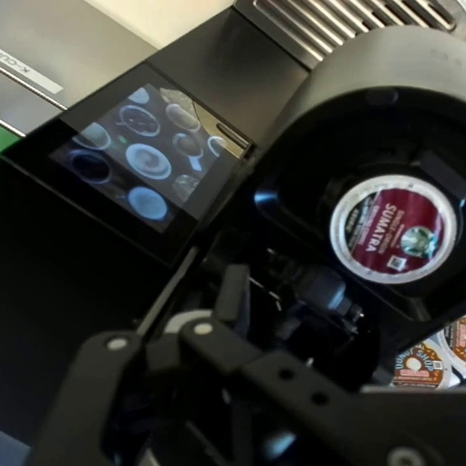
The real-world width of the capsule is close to five centimetres.
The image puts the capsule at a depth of nineteen centimetres.
